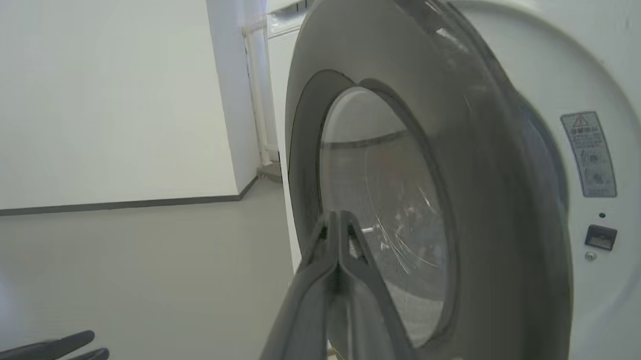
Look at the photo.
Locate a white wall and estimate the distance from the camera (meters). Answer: [84, 78], 1.41m
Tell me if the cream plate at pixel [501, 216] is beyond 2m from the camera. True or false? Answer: This photo doesn't show any cream plate.
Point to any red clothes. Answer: I can't tell, because I don't see any red clothes.
